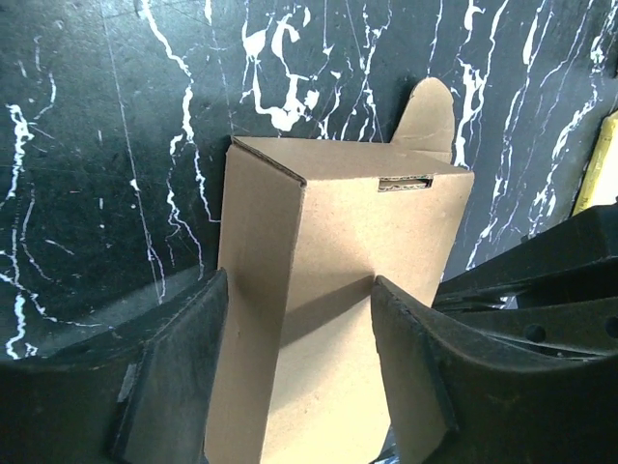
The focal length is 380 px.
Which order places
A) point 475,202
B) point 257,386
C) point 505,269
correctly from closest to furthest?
point 257,386, point 505,269, point 475,202

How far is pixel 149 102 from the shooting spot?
4.88 inches

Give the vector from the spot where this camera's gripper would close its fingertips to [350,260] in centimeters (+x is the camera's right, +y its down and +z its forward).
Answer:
(1.9, -1.0, -1.5)

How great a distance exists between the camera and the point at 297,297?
12.7 cm

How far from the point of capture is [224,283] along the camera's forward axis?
14.6 cm

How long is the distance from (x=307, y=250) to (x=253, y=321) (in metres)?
0.041

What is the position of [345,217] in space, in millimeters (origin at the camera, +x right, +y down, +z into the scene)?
(14, -5, 124)

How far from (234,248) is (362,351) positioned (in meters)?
0.073

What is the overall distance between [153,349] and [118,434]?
0.017 metres

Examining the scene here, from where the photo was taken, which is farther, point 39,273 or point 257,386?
point 257,386

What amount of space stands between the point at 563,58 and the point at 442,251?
20.5cm

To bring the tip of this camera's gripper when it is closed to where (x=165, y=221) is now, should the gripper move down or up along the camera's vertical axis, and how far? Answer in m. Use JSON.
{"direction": "up", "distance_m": 0.024}

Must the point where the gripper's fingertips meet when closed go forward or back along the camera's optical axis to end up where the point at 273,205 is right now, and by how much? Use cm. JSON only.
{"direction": "back", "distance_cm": 2.7}

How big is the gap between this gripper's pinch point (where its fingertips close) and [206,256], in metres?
0.042

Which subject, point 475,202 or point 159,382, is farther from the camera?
point 475,202

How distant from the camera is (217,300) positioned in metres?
0.134

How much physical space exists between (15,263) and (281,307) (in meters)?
0.087

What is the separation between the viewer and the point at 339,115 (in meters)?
0.171

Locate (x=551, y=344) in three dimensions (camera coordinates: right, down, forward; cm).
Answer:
(10.8, 4.7, 16.1)

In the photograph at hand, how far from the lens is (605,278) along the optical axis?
156mm

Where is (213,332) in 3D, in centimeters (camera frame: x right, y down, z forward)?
(-3.0, 3.3, 12.8)

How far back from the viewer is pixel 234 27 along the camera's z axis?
0.129m

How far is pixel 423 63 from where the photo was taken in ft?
0.619

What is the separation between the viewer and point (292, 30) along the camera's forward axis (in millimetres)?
142

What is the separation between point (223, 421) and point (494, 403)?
15.2 centimetres

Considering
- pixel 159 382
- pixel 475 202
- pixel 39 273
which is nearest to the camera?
pixel 159 382

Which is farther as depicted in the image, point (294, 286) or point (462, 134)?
point (462, 134)
